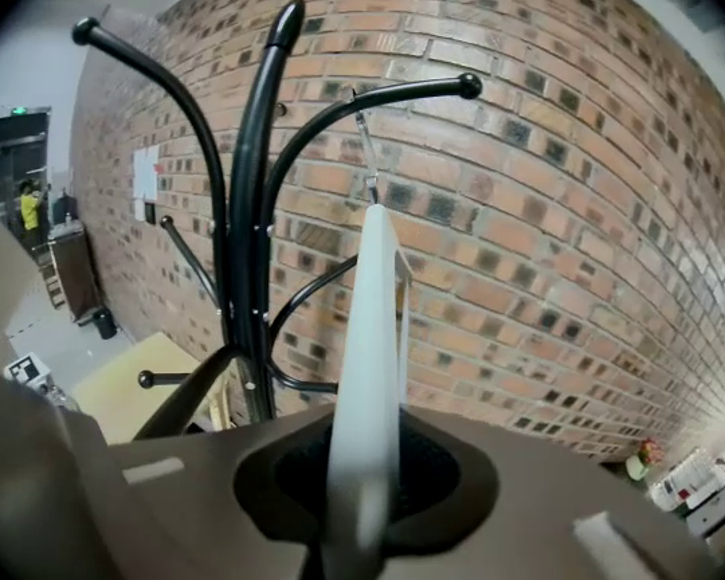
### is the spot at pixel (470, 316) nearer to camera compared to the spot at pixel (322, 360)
Yes.

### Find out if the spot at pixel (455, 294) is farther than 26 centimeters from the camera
Yes.

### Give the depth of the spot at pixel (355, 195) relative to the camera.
36.8 centimeters.

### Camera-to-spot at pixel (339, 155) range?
34.9 centimeters.

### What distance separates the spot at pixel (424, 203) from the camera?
33.7 centimeters.

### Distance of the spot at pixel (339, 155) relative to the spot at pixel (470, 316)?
40.7 centimeters.

